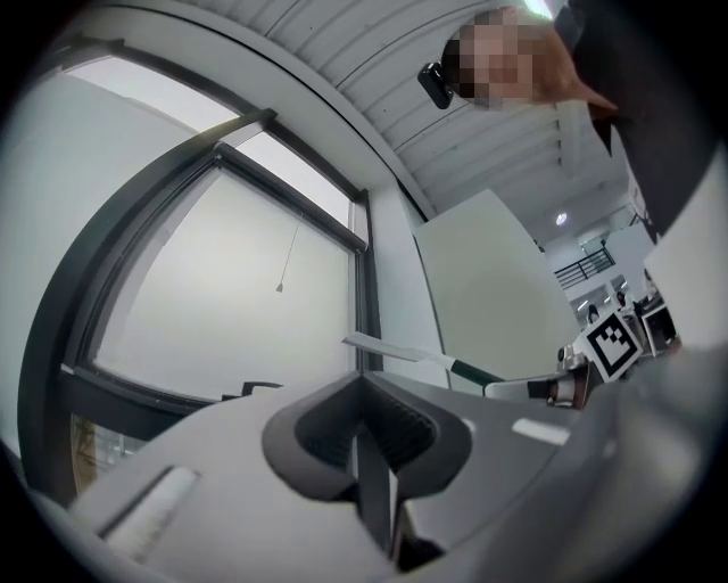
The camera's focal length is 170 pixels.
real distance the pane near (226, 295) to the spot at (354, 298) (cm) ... 50.6
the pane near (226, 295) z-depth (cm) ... 40.8
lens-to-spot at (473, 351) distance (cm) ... 44.9
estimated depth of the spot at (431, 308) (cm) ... 59.4
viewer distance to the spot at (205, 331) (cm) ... 33.1
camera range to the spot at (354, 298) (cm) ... 78.1
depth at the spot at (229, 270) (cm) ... 43.5
